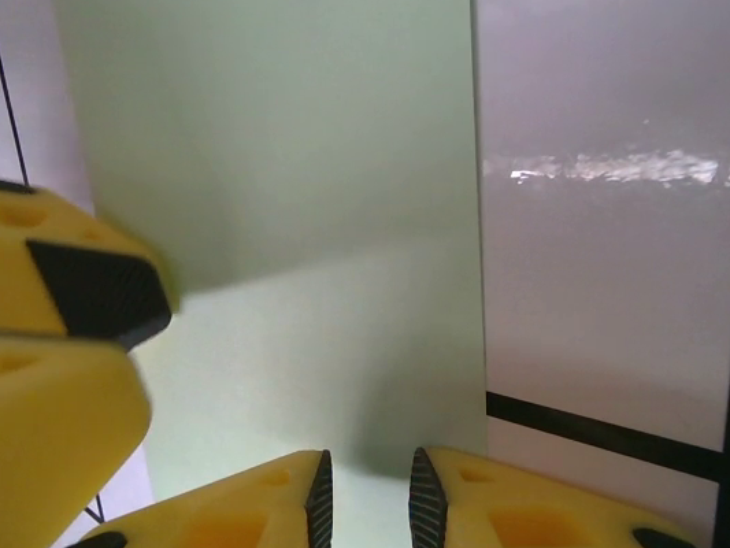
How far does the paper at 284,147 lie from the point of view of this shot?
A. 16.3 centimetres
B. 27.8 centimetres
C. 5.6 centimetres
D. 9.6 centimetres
D
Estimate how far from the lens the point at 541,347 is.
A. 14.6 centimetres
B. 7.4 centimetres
B
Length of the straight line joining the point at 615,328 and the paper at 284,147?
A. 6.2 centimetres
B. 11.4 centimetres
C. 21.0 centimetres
A
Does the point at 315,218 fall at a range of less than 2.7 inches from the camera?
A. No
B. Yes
A
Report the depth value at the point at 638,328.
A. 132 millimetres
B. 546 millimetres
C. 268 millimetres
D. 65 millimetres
D
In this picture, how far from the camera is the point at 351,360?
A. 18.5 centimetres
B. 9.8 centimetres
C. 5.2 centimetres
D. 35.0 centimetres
B
